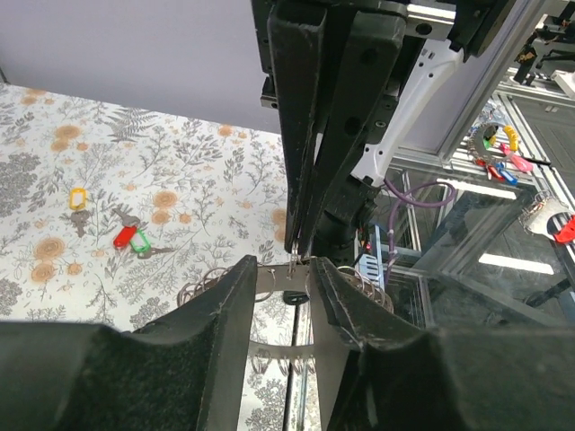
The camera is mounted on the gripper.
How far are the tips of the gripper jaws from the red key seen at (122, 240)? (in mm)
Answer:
449 mm.
